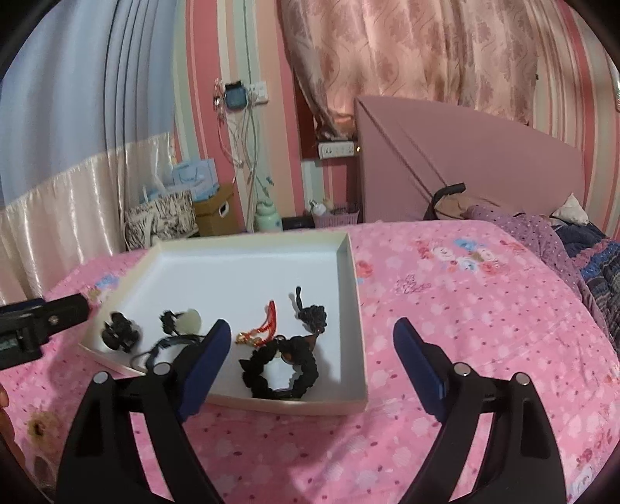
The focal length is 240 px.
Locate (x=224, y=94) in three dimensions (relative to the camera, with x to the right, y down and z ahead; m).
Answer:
(-0.346, -0.641, 0.754)

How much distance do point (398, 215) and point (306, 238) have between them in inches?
27.25

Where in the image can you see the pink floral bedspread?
(465, 309)

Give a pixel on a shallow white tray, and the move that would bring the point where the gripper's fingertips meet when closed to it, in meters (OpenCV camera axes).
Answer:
[248, 268], offset (-0.089, -0.017, 0.201)

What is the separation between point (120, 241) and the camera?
514mm

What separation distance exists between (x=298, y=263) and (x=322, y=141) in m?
0.73

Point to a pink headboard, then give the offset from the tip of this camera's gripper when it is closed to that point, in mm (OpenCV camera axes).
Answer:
(465, 163), offset (676, -434, 701)

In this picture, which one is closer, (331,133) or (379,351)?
(379,351)

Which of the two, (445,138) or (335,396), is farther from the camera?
(445,138)

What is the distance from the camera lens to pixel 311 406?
143 millimetres

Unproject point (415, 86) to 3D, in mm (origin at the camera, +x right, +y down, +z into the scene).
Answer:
(441, -704, 747)

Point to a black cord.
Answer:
(188, 321)

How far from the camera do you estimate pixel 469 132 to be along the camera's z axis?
0.78 m

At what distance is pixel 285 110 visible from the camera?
0.82 m

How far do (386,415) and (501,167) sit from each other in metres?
1.23

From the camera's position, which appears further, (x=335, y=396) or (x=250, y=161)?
(x=250, y=161)

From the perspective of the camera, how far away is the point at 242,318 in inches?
9.97

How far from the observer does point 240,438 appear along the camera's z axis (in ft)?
0.46

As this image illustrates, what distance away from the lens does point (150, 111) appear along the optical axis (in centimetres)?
67.7

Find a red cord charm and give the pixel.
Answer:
(264, 326)

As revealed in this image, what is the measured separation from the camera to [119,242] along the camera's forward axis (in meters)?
0.51

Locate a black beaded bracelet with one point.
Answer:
(281,366)

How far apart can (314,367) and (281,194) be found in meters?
0.92
